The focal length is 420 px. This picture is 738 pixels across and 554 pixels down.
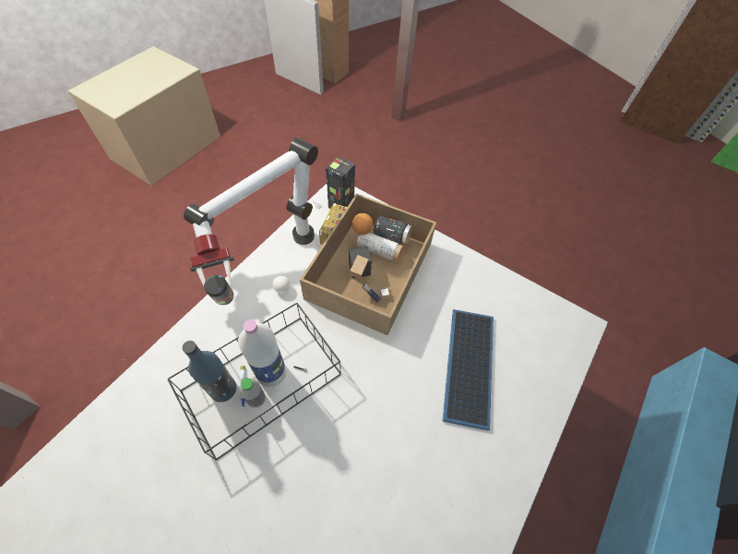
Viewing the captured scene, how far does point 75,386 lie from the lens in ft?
6.033

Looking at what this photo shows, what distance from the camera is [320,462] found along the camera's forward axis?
109.7cm

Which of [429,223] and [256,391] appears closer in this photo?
[256,391]

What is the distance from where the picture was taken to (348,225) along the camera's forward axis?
4.889ft

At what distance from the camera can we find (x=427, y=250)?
147.8cm

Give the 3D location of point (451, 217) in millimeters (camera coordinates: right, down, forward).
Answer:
(488, -351, 2458)

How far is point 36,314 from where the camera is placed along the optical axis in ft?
6.628

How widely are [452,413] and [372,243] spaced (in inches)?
23.66

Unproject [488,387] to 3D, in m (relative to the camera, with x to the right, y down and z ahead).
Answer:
(0.347, 0.320, 1.209)

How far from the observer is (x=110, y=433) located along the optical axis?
1.116 m

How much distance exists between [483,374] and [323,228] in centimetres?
70.0

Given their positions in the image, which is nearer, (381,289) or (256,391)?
(256,391)

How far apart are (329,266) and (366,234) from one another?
167mm

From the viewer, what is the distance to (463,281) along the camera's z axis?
1.423m

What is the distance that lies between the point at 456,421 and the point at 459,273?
1.660 ft

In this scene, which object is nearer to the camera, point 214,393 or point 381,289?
point 214,393

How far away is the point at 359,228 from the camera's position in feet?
4.534
